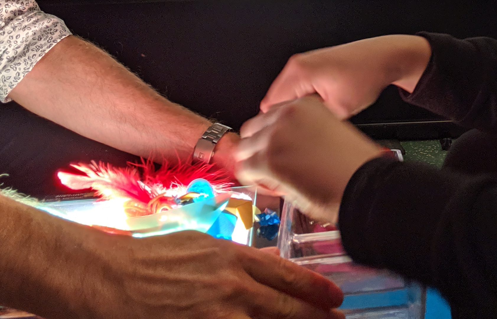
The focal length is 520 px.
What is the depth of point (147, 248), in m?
0.398
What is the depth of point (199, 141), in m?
0.667
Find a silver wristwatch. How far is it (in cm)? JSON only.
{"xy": [208, 142], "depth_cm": 66.3}
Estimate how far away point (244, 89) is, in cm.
94.6
